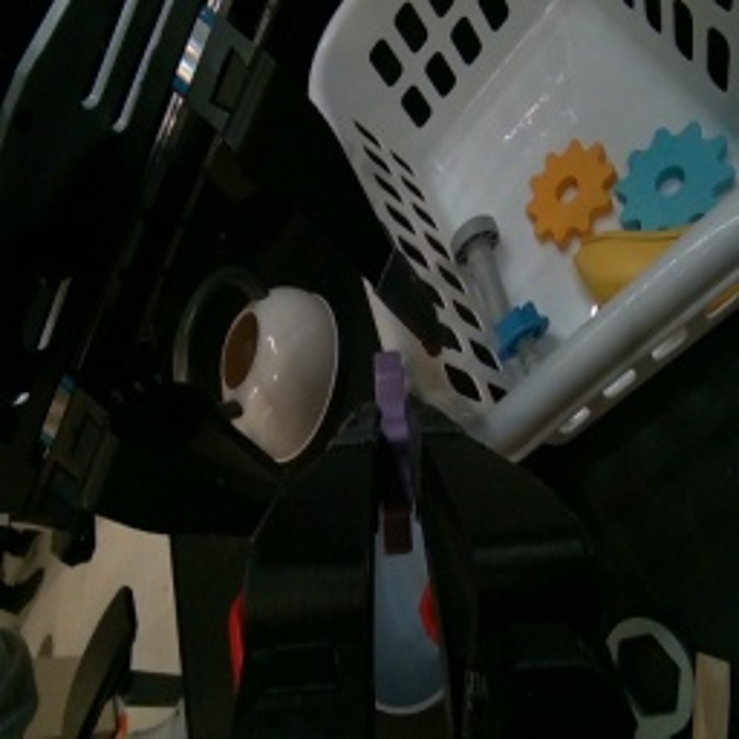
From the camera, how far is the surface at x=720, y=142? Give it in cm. 23.9 cm
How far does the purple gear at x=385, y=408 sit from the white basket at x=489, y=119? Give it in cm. 29.9 cm
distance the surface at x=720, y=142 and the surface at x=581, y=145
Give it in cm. 7.7 cm
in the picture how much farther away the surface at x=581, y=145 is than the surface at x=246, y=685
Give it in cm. 22.8 cm
